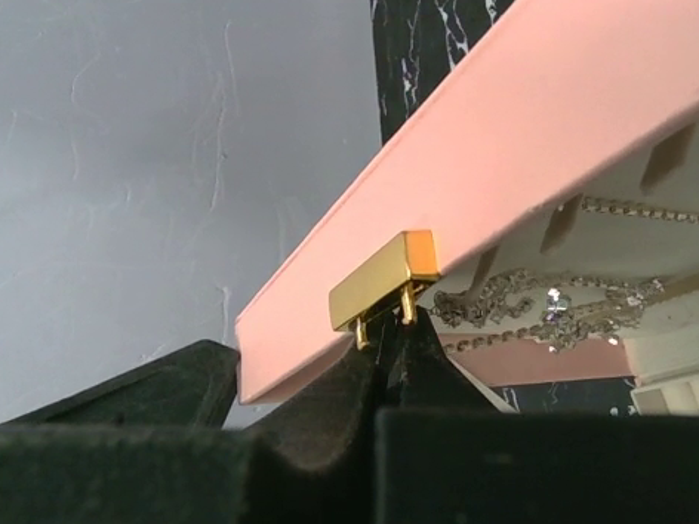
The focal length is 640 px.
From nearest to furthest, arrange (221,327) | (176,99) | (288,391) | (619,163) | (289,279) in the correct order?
(619,163), (289,279), (288,391), (176,99), (221,327)

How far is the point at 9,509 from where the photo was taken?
0.033 m

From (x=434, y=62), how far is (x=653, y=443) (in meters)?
0.492

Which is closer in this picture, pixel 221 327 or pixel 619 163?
pixel 619 163

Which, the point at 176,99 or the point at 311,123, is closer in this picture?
the point at 176,99

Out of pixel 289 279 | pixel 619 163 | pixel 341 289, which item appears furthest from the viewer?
pixel 289 279

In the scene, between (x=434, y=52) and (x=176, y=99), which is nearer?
(x=434, y=52)

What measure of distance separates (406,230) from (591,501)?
75 millimetres

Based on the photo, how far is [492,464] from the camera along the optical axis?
0.104ft

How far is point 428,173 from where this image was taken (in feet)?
0.319

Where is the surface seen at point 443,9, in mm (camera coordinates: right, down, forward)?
(71, -190, 472)

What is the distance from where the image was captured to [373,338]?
0.384 feet

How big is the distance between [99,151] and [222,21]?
0.151 m

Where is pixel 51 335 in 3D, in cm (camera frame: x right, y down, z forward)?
(-23.2, 5.7, 53.7)

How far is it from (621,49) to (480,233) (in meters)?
0.031

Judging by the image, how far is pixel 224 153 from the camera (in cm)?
57.7

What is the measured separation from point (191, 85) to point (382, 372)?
50.6 centimetres

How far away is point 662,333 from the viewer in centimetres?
24.9

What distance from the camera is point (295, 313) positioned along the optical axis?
154 mm

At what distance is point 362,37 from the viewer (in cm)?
58.6

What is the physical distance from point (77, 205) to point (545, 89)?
517mm

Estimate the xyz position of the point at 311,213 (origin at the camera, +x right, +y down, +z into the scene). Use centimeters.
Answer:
(-3.4, -4.6, 61.8)

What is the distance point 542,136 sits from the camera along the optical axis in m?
0.074
